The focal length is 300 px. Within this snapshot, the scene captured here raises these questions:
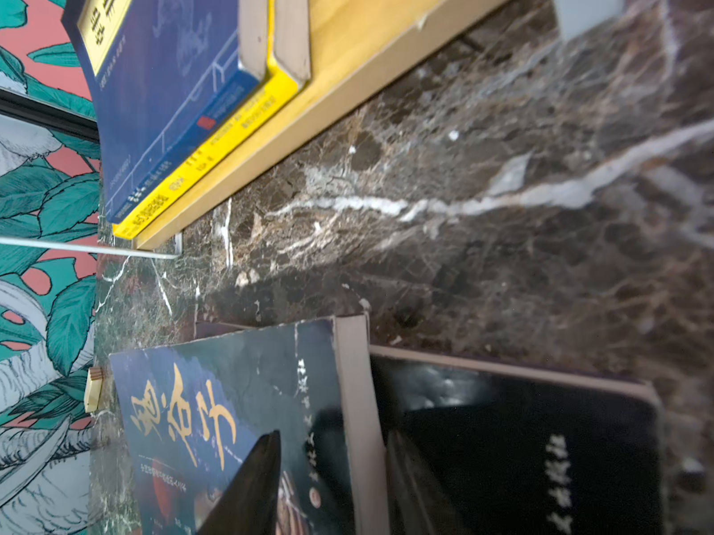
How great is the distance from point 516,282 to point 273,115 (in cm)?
10.0

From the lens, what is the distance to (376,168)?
129 millimetres

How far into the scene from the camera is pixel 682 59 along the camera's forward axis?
0.254ft

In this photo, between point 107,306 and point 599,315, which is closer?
point 599,315

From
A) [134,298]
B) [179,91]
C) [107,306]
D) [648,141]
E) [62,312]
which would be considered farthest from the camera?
[62,312]

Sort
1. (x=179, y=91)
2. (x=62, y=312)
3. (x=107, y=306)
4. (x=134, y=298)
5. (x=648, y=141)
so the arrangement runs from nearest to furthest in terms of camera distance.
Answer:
(x=648, y=141) < (x=179, y=91) < (x=134, y=298) < (x=107, y=306) < (x=62, y=312)

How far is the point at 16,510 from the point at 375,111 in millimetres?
731

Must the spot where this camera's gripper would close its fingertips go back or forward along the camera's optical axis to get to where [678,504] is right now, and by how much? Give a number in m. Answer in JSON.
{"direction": "back", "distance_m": 0.022}

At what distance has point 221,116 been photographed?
4.06 inches

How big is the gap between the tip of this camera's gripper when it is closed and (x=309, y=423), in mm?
10

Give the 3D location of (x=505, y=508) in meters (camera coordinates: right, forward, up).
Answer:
(0.037, 0.077, -0.056)

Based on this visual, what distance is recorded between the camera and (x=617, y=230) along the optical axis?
0.268 ft

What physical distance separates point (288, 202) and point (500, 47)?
0.11 m

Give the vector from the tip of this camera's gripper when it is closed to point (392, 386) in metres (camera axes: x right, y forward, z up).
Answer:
(0.019, 0.006, 0.016)

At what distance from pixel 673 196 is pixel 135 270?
1.422ft

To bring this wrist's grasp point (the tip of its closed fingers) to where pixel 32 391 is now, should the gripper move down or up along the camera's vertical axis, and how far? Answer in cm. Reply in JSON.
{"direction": "down", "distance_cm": 13.8}

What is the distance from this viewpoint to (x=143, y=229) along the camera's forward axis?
20.5 centimetres

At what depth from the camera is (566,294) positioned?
8.7 centimetres

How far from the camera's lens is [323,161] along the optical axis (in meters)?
0.15

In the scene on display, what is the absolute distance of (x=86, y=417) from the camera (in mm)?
491

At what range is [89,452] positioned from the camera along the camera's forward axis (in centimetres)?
48.5

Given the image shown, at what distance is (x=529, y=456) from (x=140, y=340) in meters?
0.38

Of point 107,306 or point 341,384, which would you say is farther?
point 107,306

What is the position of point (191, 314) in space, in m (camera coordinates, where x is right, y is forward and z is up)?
(-0.139, 0.237, -0.037)

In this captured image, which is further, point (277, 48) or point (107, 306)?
point (107, 306)

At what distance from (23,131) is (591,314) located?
820 mm

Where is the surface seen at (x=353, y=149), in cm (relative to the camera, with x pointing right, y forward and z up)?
(-0.2, 13.8, 5.0)
